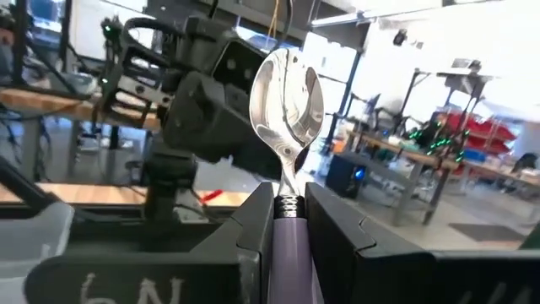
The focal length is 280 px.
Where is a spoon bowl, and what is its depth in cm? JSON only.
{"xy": [287, 91], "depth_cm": 10.9}
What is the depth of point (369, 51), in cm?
492.4
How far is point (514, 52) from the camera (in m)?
3.768
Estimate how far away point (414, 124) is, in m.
3.581
